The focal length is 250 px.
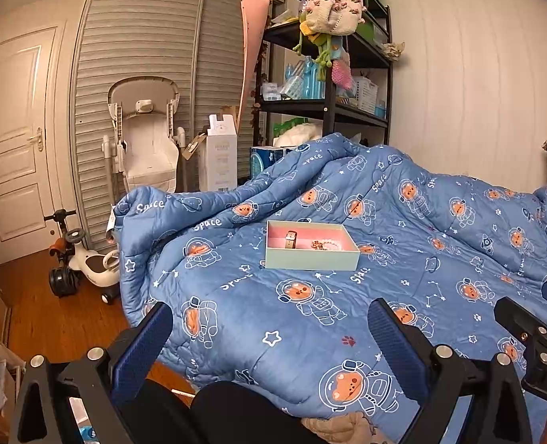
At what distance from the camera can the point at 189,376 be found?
402mm

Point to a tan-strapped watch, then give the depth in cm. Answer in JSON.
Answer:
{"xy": [292, 238], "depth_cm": 52.4}

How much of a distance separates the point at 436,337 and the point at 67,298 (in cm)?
168.3

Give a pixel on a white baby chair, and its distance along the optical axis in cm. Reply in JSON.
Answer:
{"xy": [146, 139], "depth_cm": 137.0}

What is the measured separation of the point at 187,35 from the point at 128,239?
66.20 inches

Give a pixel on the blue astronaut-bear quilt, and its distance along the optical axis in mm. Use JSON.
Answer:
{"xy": [410, 242], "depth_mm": 638}

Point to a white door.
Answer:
[12,134]

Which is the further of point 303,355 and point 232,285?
point 232,285

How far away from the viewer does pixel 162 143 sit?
4.669 ft

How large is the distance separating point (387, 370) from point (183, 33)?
2.053 metres

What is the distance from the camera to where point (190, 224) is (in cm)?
57.7

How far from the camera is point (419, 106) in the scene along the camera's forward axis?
1279 mm

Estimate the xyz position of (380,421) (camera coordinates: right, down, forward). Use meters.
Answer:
(0.125, 0.228, 0.190)

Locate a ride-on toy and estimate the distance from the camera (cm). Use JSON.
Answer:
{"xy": [80, 260], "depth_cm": 113.8}

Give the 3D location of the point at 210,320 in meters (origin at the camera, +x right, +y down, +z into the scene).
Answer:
(-0.102, 0.158, 0.360)

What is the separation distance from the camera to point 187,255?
19.76 inches

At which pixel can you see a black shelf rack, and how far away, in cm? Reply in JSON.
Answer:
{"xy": [329, 100], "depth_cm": 94.1}

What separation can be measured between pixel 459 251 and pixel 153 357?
2.653 ft

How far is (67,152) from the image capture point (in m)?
1.069

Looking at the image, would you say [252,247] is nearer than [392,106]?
Yes

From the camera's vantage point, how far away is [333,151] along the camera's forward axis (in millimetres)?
831

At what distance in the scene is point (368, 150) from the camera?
2.474 ft
